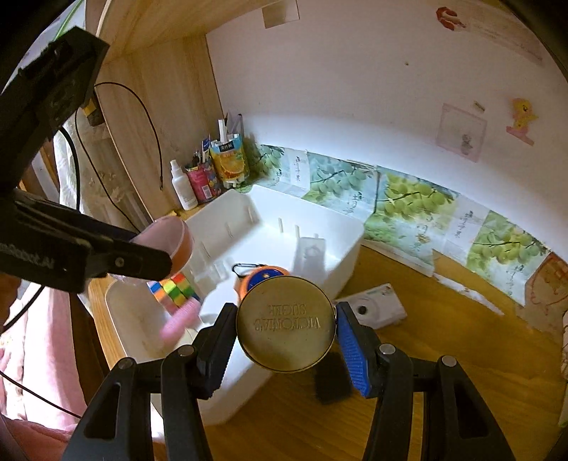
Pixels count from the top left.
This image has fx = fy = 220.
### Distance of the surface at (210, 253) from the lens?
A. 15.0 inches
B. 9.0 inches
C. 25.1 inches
A

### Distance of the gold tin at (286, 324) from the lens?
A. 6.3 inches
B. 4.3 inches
B

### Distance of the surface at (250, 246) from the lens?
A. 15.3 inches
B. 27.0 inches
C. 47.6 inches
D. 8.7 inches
A

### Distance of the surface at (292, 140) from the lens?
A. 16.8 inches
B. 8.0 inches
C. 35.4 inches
A

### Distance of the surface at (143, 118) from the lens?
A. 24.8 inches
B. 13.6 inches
B

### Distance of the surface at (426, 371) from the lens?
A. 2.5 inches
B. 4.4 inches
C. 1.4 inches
A

